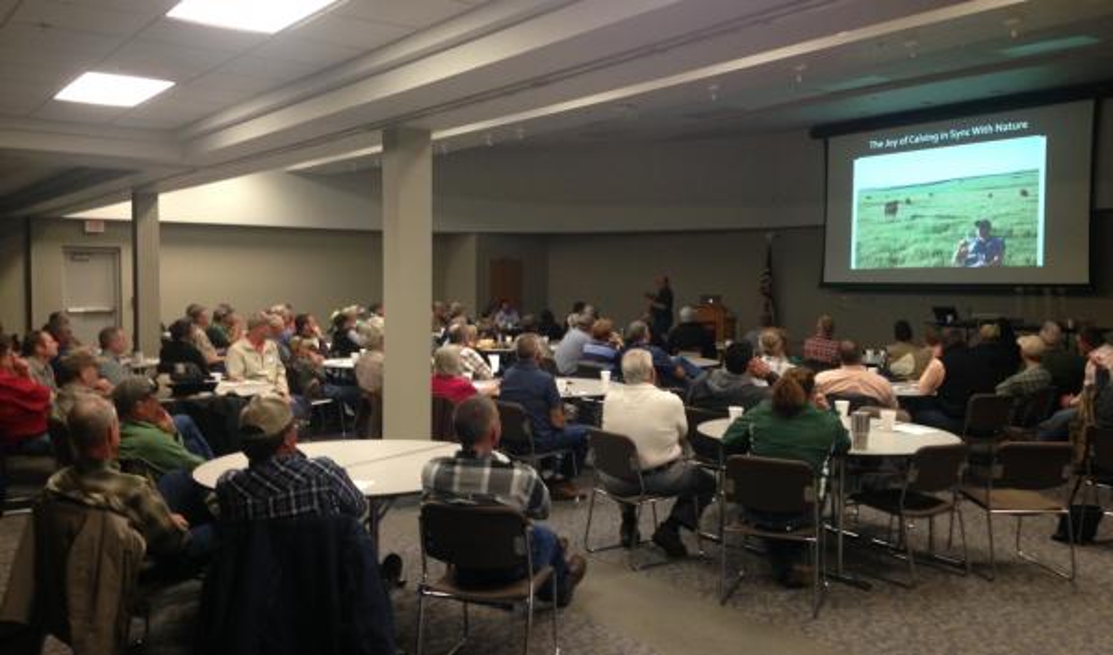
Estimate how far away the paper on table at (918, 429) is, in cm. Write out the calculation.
Opposite edges: (894, 425), (936, 432)
Real size: about 24.9 cm
Apparent size = sqrt((936 - 894)^2 + (432 - 425)^2) = 43 px
Focal length: about 900 px
Distance from the camera = focal length * real size / apparent size = 900 * 24.9 / 43 = 521.2 cm
